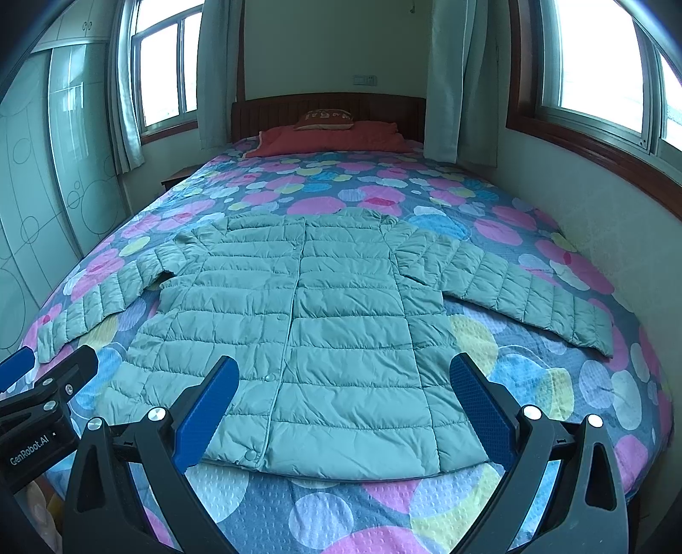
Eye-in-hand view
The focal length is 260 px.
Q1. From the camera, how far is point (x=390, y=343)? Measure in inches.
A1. I'd say 12.5in.

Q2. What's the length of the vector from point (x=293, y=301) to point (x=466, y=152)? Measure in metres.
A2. They're about 1.002m apart.

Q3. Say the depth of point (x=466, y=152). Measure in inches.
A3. Estimated at 36.4in.

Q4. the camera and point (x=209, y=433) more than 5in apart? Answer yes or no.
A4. no

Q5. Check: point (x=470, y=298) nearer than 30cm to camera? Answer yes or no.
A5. no

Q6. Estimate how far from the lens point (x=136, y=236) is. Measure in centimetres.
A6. Depth: 58.7cm.

